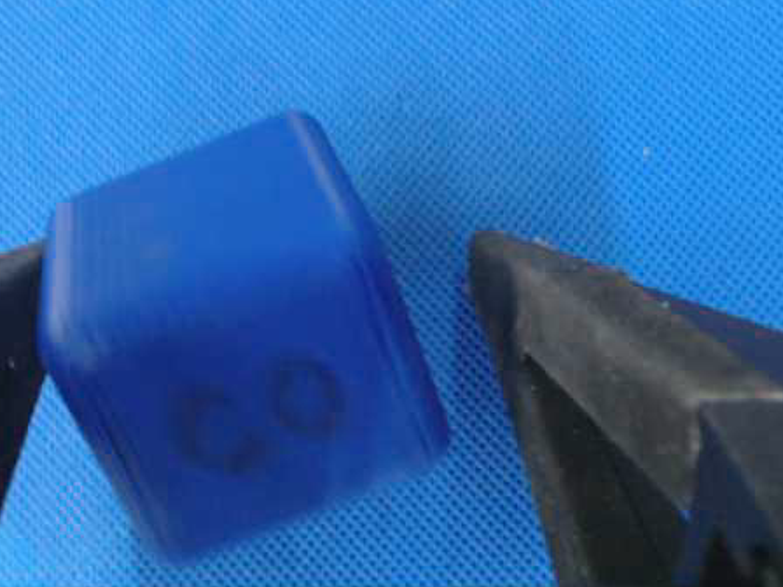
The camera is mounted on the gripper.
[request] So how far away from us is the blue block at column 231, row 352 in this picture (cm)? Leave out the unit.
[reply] 12.2
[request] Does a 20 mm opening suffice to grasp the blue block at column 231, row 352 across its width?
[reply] No
